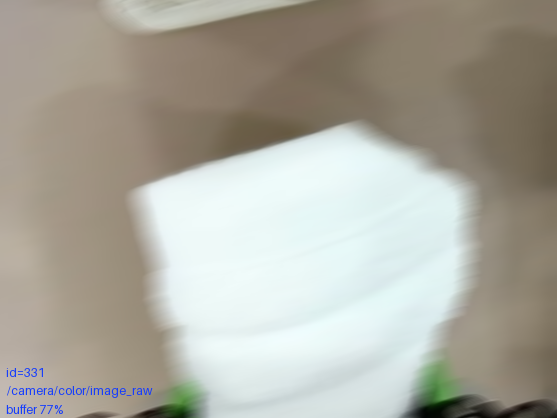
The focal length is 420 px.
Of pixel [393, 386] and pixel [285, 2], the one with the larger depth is pixel [285, 2].
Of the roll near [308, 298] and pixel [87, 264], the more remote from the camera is pixel [87, 264].
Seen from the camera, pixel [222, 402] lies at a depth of 3.5 inches.
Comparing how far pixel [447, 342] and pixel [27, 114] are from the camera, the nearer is pixel [27, 114].
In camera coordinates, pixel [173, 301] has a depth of 3.5 inches.
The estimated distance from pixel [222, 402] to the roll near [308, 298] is 1.3 inches.
